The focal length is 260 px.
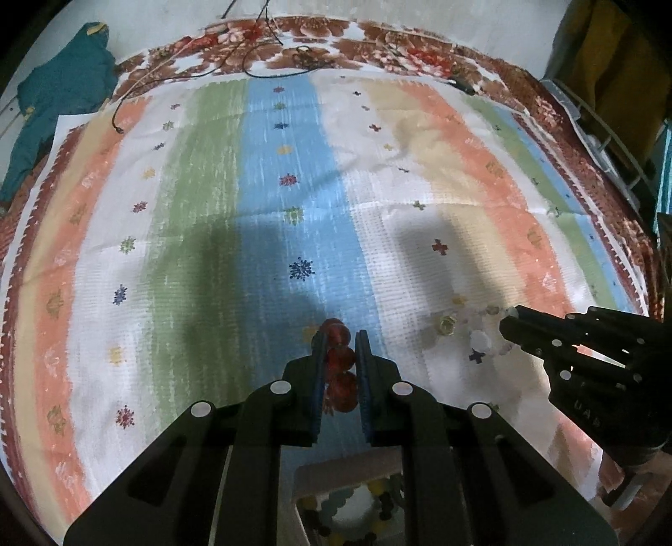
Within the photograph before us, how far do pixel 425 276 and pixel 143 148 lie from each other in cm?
42.8

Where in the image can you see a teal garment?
(63, 92)

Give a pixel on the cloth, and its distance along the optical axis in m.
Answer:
[209, 189], 0.253 m

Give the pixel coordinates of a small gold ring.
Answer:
[446, 324]

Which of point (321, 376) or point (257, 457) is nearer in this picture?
point (257, 457)

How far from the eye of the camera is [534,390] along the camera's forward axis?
201 millimetres

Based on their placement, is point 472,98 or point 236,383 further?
point 472,98

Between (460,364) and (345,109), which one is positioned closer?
(460,364)

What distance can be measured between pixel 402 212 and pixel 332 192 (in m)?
0.079

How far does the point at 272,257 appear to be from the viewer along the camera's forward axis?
230 mm

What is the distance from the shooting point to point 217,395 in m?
0.169

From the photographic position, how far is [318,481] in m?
0.119

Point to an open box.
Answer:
[348,504]

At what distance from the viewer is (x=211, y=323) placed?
0.194m

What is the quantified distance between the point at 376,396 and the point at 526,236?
13.96 inches

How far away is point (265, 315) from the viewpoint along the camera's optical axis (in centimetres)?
20.6

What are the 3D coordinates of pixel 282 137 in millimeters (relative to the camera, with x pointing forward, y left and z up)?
(304, 78, 187)

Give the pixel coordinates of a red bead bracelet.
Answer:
(341, 365)

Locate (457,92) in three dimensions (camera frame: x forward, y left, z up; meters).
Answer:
(0.490, -0.302, 0.479)

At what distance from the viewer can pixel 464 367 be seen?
0.208 meters

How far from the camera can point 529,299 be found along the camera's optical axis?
0.255 metres

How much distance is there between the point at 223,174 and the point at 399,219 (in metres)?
0.209
